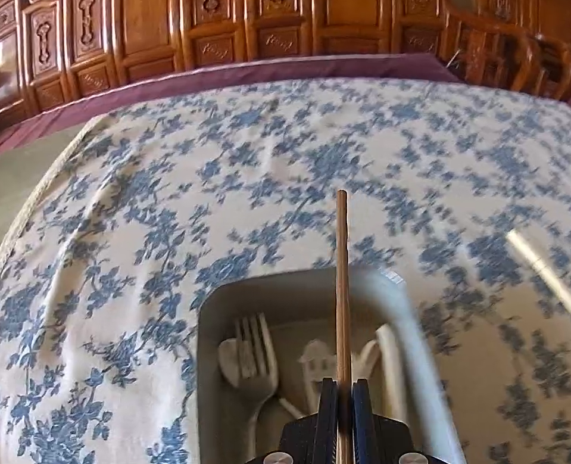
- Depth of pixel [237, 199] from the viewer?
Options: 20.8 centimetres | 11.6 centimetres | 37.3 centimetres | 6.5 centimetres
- 37.3 centimetres
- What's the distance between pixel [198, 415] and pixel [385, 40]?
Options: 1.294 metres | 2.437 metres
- 1.294 metres
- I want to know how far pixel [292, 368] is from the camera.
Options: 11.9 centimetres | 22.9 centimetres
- 22.9 centimetres
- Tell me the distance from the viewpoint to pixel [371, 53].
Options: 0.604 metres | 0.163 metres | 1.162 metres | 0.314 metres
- 1.162 metres
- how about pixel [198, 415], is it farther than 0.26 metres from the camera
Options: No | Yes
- No
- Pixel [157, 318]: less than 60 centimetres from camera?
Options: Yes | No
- Yes
